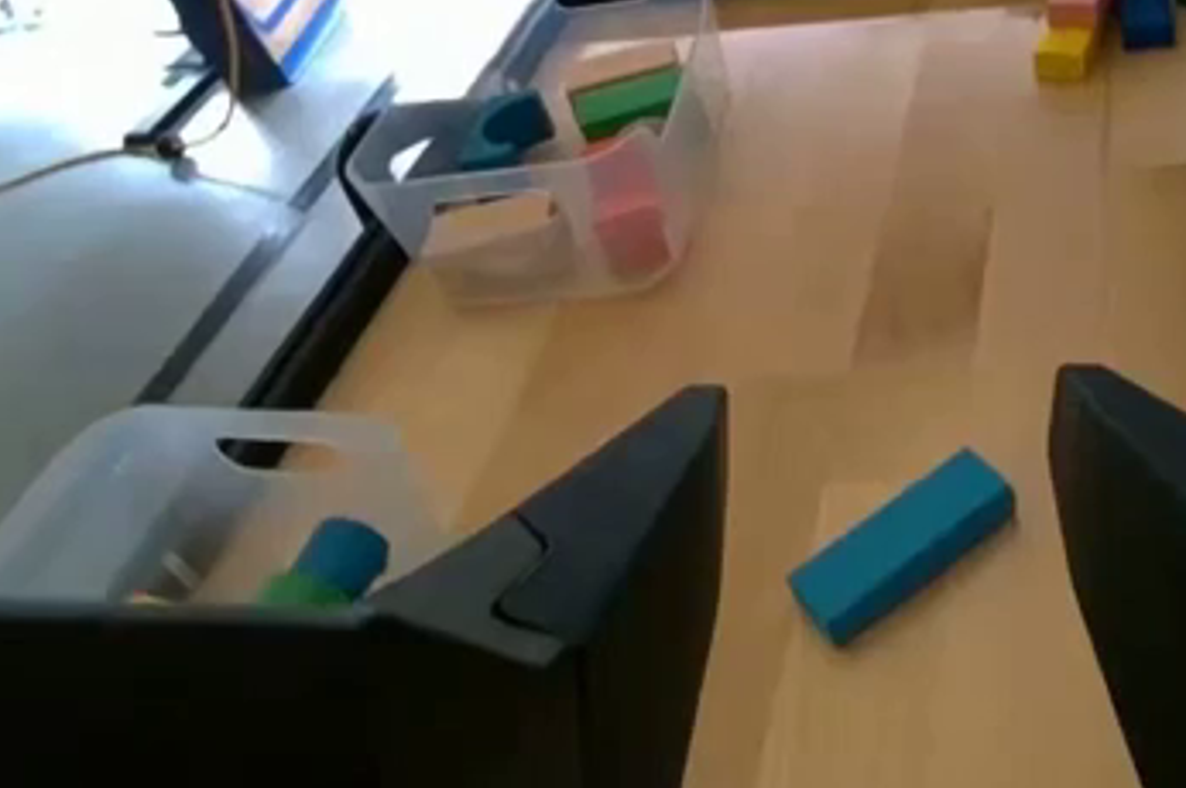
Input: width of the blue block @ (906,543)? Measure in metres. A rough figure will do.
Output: 0.03 metres or so.
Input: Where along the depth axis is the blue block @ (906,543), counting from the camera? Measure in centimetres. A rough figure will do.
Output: Around 35 centimetres.
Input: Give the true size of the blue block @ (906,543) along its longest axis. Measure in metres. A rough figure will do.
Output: Roughly 0.08 metres.
